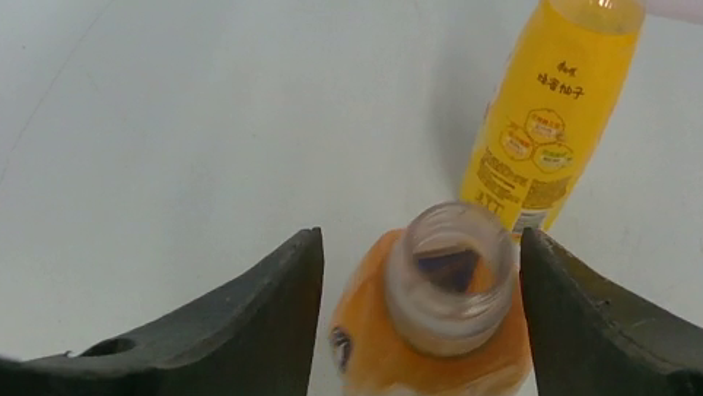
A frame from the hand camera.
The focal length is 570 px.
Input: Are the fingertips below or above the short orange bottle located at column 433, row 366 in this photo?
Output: above
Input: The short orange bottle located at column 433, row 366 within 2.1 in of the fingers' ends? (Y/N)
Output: Y
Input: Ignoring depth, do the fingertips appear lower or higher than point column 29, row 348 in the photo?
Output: higher
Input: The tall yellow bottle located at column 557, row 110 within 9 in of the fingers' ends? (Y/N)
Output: Y
